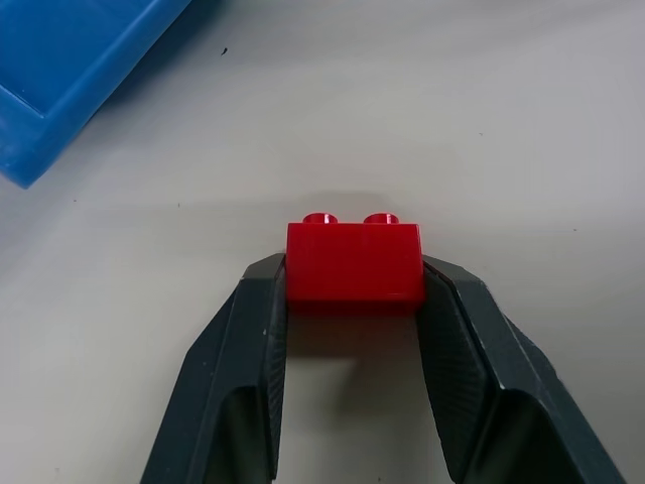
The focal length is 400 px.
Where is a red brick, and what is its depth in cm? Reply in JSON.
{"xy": [355, 261], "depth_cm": 9.3}
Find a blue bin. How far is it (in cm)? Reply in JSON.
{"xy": [70, 72], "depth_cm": 9.5}
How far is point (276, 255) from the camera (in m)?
0.100
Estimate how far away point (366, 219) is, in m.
0.108
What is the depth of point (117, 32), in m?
0.101
